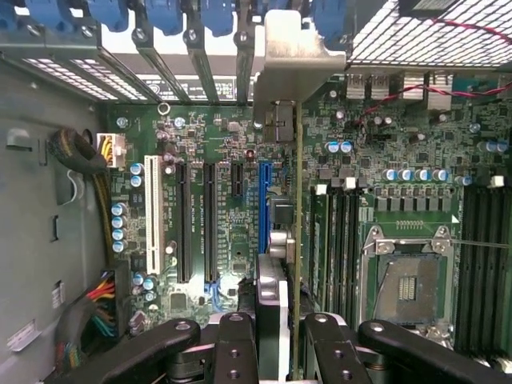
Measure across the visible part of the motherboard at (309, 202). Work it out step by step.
Physical span: about 27.3 cm
Endpoints: (112, 199), (463, 205)
Span in pixels = sqrt((463 - 112)^2 + (205 - 199)^2) = 351 px
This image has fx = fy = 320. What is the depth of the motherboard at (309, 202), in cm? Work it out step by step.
Distance = focal length * physical span / span in pixels = 320 * 27.3 / 351 = 24.9 cm
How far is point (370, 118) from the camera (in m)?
0.240
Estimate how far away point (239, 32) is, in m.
0.125
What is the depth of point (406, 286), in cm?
25.1
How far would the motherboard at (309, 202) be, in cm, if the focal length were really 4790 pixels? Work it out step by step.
Distance = focal length * physical span / span in pixels = 4790 * 27.3 / 351 = 372.6 cm
